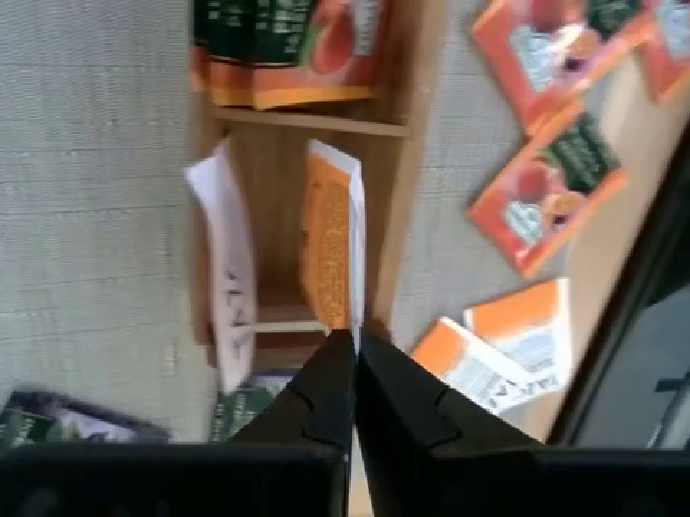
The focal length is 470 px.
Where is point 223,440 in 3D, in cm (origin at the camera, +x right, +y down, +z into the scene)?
(-6.4, 9.6, 23.9)

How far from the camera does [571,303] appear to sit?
29.3cm

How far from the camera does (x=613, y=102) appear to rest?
0.824 ft

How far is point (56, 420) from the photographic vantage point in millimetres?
205

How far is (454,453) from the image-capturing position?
0.055 metres

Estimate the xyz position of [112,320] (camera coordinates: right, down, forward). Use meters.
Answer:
(-0.105, 0.028, 0.201)

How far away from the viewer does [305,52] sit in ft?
0.467

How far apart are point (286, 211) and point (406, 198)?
2.16 inches

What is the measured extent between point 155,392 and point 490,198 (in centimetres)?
19.3

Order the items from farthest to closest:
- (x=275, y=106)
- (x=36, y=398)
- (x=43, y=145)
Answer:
(x=36, y=398) → (x=43, y=145) → (x=275, y=106)

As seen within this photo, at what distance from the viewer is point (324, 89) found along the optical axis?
15.7 centimetres

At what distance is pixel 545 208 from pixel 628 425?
0.214 meters

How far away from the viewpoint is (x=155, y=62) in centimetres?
17.3

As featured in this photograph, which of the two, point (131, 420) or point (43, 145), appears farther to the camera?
point (131, 420)

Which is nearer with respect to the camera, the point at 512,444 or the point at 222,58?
the point at 512,444

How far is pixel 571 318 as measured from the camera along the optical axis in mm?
298

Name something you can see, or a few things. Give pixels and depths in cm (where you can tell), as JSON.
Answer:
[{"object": "white-and-orange flat tea sachet", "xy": [331, 250]}, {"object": "brown wooden tray", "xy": [397, 216], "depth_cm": 17.5}]

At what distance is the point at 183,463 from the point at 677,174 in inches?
12.99
